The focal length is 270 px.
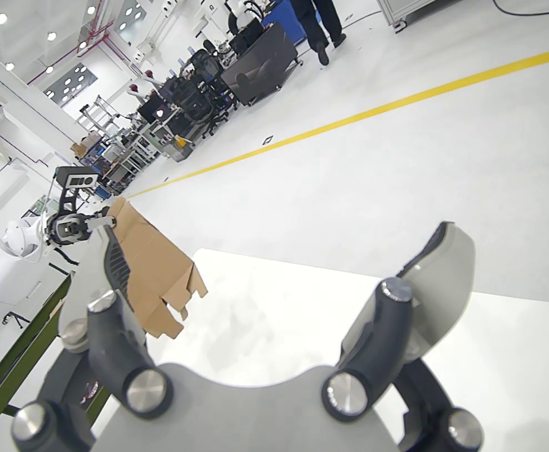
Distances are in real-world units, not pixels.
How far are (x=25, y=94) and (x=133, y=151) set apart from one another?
1980 mm

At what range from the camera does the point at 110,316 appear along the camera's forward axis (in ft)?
0.25

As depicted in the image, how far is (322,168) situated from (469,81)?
1.00 meters

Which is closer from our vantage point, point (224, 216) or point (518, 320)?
point (518, 320)

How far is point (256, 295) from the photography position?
0.59 meters

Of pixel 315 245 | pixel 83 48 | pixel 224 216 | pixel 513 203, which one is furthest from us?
pixel 83 48

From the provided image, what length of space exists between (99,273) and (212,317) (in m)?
0.57

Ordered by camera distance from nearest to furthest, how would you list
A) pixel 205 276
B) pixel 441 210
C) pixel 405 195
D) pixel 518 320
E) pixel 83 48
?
pixel 518 320, pixel 205 276, pixel 441 210, pixel 405 195, pixel 83 48

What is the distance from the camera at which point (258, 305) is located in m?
0.57

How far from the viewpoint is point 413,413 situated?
0.267ft

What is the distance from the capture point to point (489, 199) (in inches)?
40.25

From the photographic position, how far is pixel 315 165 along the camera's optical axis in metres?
1.90

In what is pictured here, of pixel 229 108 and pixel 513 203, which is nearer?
pixel 513 203

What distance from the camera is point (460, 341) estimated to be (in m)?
0.32

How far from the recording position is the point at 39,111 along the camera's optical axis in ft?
12.70

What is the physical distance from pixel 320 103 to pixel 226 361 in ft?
8.02

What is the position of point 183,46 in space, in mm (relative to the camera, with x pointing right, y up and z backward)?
(-2023, 3985, -5322)

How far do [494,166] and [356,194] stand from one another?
0.63 metres

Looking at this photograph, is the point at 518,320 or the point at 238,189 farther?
the point at 238,189

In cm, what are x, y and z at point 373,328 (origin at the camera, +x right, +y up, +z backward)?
(2.7, -2.8, -7.4)

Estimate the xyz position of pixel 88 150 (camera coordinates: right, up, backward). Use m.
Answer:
(-3.231, 1.318, -4.217)

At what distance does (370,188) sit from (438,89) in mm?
828

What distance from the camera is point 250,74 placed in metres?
3.03
